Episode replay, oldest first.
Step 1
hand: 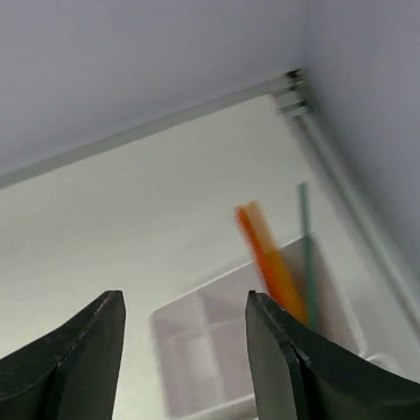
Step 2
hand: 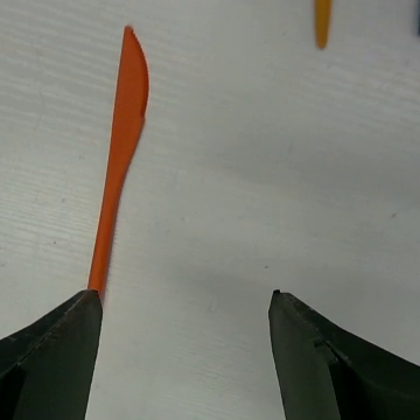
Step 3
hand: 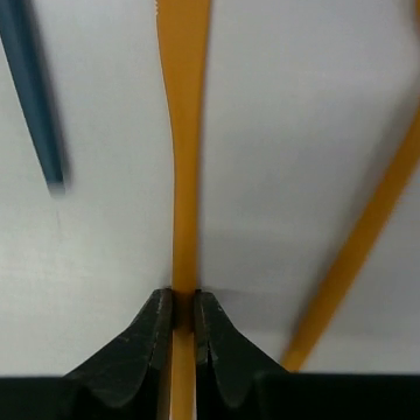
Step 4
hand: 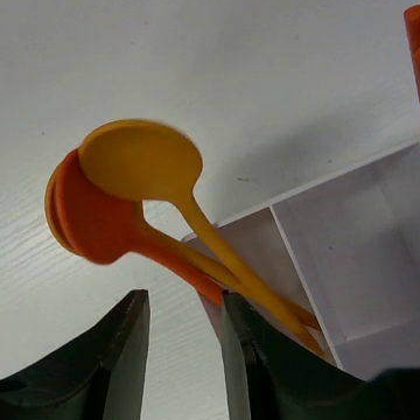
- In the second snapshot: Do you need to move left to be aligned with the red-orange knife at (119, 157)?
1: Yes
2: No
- 1
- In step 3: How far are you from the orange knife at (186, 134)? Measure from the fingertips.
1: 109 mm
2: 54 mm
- 2
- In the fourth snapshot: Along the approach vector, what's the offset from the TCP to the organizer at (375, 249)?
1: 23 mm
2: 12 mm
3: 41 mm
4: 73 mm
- 4
